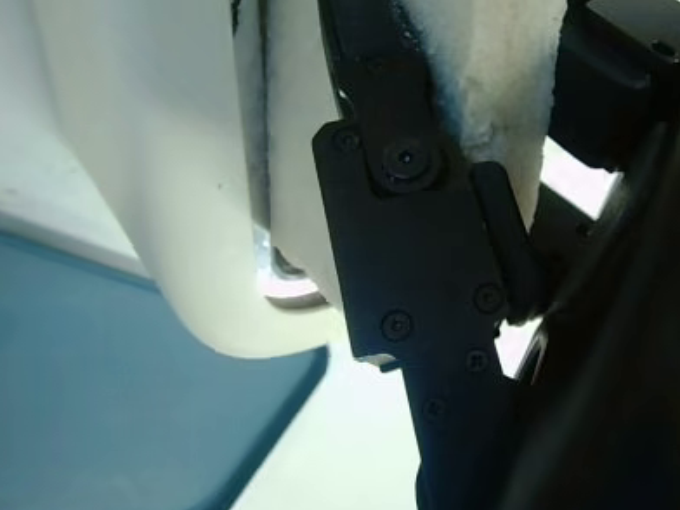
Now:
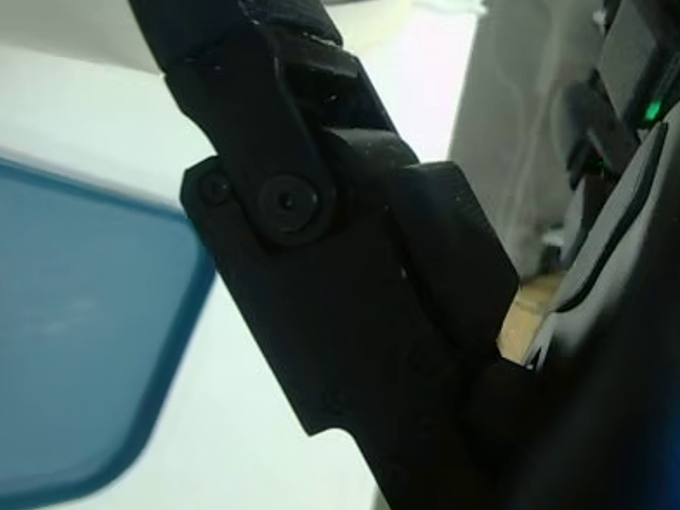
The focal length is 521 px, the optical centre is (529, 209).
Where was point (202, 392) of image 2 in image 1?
[283, 478]
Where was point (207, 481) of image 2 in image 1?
out of view
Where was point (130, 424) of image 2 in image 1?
[218, 495]
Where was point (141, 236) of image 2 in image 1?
hidden
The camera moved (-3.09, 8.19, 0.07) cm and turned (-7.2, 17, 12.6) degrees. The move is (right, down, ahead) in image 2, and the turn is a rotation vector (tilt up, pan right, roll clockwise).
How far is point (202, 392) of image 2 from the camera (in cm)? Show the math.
Match in image 1: (283, 478)
Lens distortion: small
Corrected for the turn = (283, 478) rotated by (7.2, -17, -12.6) degrees = (157, 510)
Parallax in y = 510 − 392 = 118 px
Pixels from centre = 510 − 209 = 301 px
Depth = (focal length × move down − pixels from centre × move ahead) / parallax = (521 × 8.19 − 301 × 0.07) / 118 = (4266.99 − 21.07) / 118 = 4245.92 / 118 = 36.0 cm
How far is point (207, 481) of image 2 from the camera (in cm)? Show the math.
Match in image 1: out of view, so can't triangulate
Estimated depth ≈ 38.2 cm
